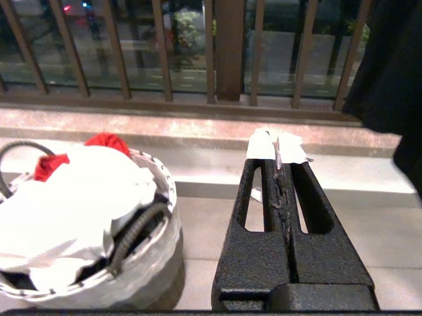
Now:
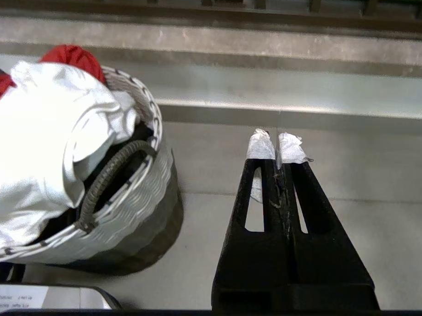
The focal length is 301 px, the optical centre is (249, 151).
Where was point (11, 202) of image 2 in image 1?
[58, 250]
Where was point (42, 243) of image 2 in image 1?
[80, 284]
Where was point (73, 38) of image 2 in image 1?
[104, 127]
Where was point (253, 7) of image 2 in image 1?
[248, 104]
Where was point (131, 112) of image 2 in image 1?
[152, 183]
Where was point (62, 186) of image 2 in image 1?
[102, 236]
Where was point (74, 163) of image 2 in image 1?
[112, 220]
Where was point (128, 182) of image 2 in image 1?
[149, 237]
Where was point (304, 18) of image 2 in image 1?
[287, 112]
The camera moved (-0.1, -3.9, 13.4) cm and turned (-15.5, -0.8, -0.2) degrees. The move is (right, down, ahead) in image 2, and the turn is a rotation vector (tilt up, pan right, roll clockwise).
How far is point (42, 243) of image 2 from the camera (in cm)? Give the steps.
Same point in image 1: (80, 284)
Lens distortion: small
Without the rotation = (80, 284) rotated by (15.5, 0.8, 0.2) degrees = (98, 194)
Parallax in x = 98 - 42 = 56 px
Pixels from centre = 98 - 249 = -151 px
Depth = (focal length * move right - pixels from centre * move ahead) / parallax = (301 * (-0.1) - (-151) * 13.4) / 56 = (-30.1 - (-2023.4)) / 56 = 1993.3 / 56 = 35.6 cm
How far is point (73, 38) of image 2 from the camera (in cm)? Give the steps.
Same point in image 1: (104, 127)
Lens distortion: small
Without the rotation = (104, 127) rotated by (15.5, 0.8, 0.2) degrees = (101, 41)
Parallax in x = 101 - 73 = 28 px
Pixels from centre = 101 - 249 = -148 px
Depth = (focal length * move right - pixels from centre * move ahead) / parallax = (301 * (-0.1) - (-148) * 13.4) / 28 = (-30.1 - (-1983.2)) / 28 = 1953.1 / 28 = 69.8 cm
